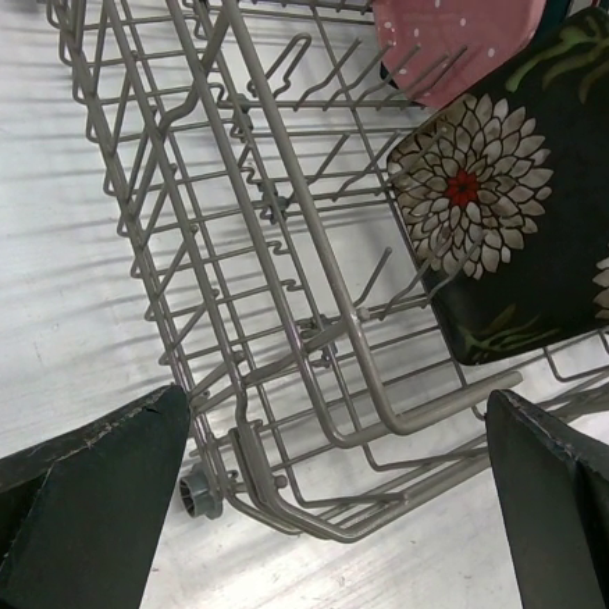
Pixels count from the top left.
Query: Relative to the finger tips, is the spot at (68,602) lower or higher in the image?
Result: lower
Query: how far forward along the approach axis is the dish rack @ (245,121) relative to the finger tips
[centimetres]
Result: 31.0
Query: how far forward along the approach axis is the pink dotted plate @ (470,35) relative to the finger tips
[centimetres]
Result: 37.1
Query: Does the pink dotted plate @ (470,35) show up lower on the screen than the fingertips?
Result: no
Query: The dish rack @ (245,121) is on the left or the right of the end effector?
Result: left
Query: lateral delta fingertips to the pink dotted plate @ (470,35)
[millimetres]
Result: right by 94
